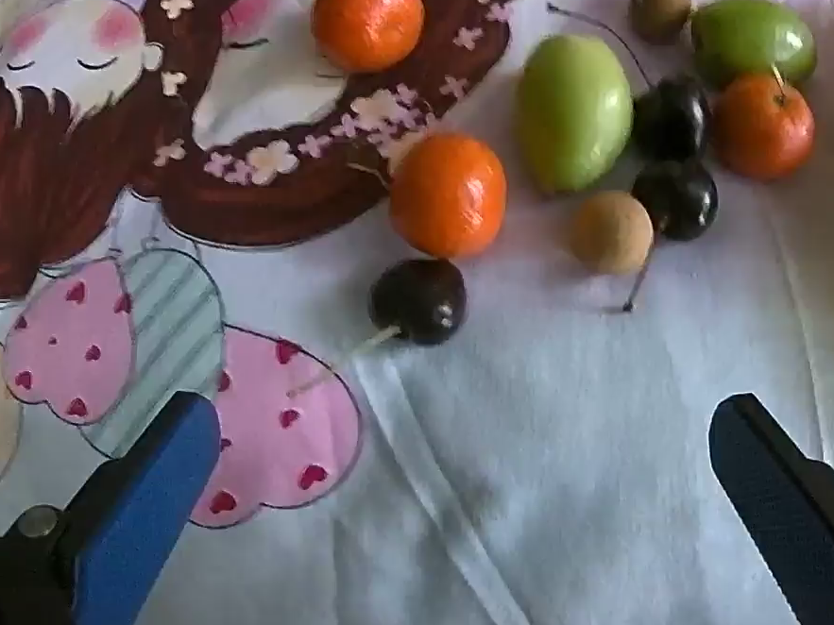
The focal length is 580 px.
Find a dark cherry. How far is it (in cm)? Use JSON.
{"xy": [418, 297], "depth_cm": 16.3}
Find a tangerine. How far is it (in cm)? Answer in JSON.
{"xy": [765, 123], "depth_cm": 17.1}
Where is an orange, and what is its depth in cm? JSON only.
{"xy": [366, 16], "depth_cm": 18.9}
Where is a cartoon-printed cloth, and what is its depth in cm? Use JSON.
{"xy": [471, 569], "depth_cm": 14.5}
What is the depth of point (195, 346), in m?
0.172
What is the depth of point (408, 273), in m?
0.167
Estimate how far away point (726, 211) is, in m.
0.184
